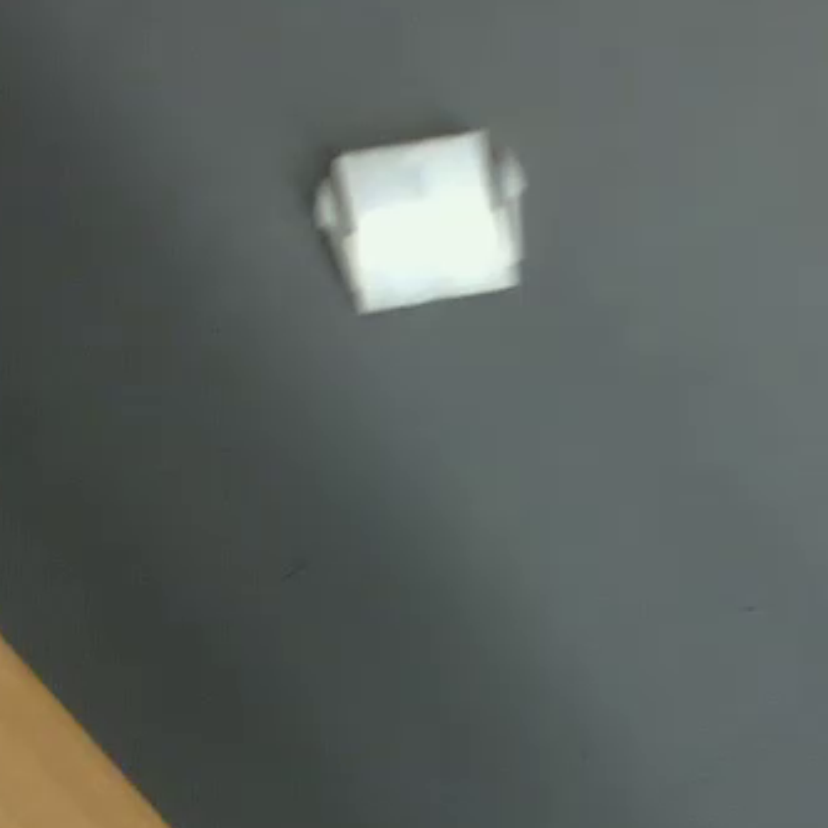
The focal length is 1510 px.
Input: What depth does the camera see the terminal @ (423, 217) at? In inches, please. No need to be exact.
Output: about 10 in
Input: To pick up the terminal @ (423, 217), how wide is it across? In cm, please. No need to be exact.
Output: about 3 cm
